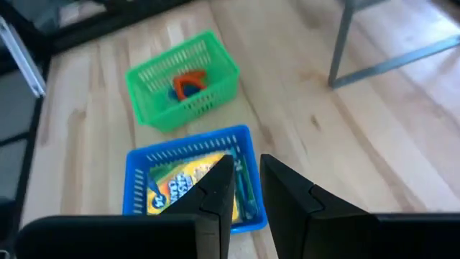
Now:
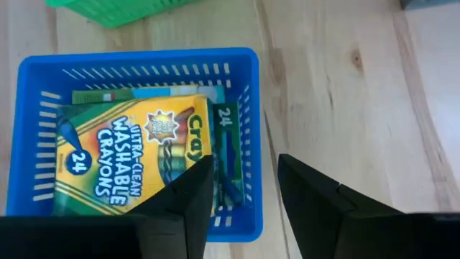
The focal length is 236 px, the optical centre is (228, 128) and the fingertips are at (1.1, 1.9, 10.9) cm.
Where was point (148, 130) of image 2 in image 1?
[195, 177]
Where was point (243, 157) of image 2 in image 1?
[252, 185]
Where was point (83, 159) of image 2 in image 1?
[161, 199]
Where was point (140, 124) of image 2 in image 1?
[190, 174]
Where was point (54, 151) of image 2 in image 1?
[145, 197]
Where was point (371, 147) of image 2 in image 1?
[338, 170]
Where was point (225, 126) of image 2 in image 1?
[239, 171]
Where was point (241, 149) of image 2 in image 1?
[250, 181]
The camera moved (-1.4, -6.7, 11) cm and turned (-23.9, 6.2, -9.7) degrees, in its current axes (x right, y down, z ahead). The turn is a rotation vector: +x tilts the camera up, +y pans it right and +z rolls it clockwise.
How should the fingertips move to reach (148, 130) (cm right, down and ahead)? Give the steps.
Match in image 1: (195, 177)
Lens distortion: small
With the camera's turn undone = (195, 177) rotated by (23.9, -6.2, 9.7) degrees = (168, 69)
Shift in y = 69 - 130 = -61 px
Pixels from centre = 69 - 128 = -59 px
Depth = (focal length * move down - pixels from centre * move ahead) / shift = (236 * (-6.7) - (-59) * 11) / (-61) = (-1581.2 - (-649)) / (-61) = -932.2 / (-61) = 15.3 cm
Right of the camera = (x - centre x) * depth / focal length = (148 - 228) * 15.3 / 236 = -5.2 cm
Down from the camera = (y - centre y) * depth / focal length = (130 - 128) * 15.3 / 236 = 0.1 cm
Offset = (right, down, depth) - fingertips = (-5.2, 0.1, 15.3) - (1.1, 1.9, 10.9) = (-6.3, -1.8, 4.4) cm
Between the fingers? no
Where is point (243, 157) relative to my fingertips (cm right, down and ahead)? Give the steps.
Match in image 1: (252, 185)
Lens distortion: small
With the camera's turn undone = (252, 185) rotated by (23.9, -6.2, 9.7) degrees = (225, 86)
Shift in y = 86 - 157 = -71 px
Pixels from centre = 86 - 128 = -42 px
Depth = (focal length * move down - pixels from centre * move ahead) / shift = (236 * (-6.7) - (-42) * 11) / (-71) = (-1581.2 - (-462)) / (-71) = -1119.2 / (-71) = 15.8 cm
Right of the camera = (x - centre x) * depth / focal length = (243 - 228) * 15.8 / 236 = 1.0 cm
Down from the camera = (y - centre y) * depth / focal length = (157 - 128) * 15.8 / 236 = 1.9 cm
Offset = (right, down, depth) - fingertips = (1.0, 1.9, 15.8) - (1.1, 1.9, 10.9) = (-0.1, 0.0, 4.9) cm
Between the fingers? no
